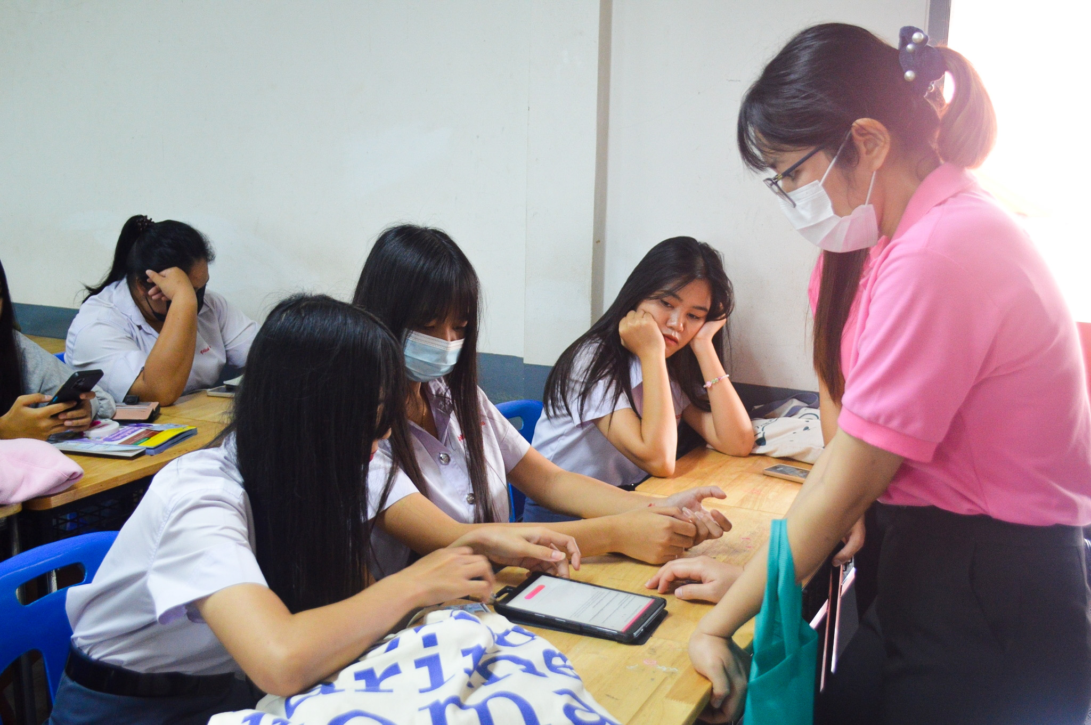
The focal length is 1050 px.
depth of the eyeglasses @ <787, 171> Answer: That's 4.1 feet.
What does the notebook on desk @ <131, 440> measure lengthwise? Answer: It comes to about 1.0 feet.
